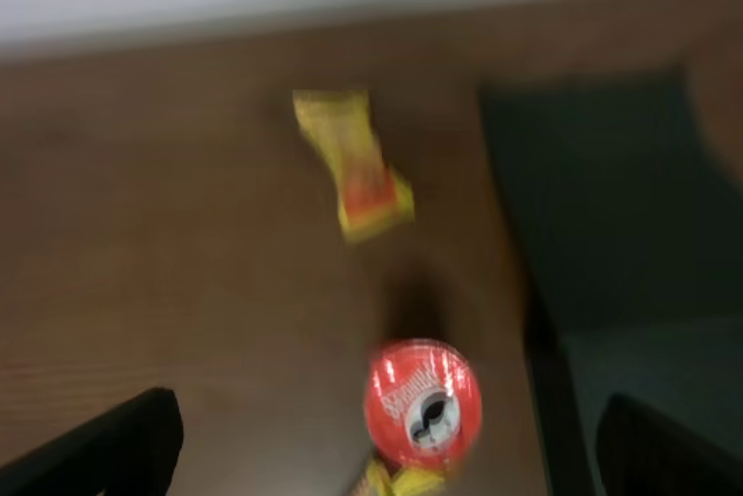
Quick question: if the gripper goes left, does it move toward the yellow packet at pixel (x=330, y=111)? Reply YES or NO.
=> YES
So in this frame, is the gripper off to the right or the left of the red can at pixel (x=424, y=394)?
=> Left
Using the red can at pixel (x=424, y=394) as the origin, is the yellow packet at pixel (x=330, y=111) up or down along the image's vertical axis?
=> Up
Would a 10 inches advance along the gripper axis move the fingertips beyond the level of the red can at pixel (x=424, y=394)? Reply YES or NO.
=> YES
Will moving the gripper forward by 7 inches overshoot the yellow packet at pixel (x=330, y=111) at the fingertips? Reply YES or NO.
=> NO
